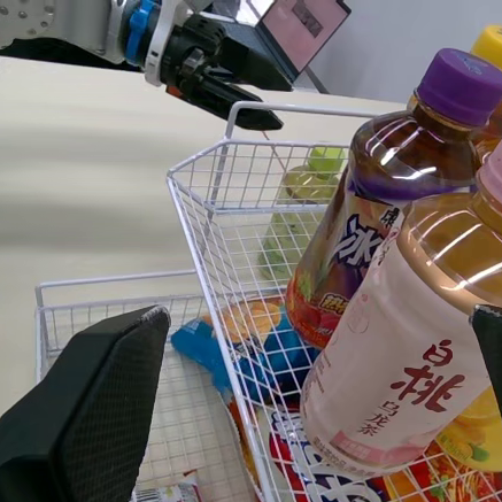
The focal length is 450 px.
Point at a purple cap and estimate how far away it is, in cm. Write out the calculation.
Location: (462, 85)
Opposite edges: (428, 70), (497, 105)
Span in pixels = sqrt((497 - 428)^2 + (105 - 70)^2) = 77 px
Real span ≈ 2.9 cm
Depth = focal length * real span / span in pixels = 450 * 2.9 / 77 = 16.9 cm
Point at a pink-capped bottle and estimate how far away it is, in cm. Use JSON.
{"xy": [398, 370], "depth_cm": 15.3}
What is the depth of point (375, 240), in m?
0.20
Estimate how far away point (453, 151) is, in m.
0.18
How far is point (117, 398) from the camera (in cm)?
7.2
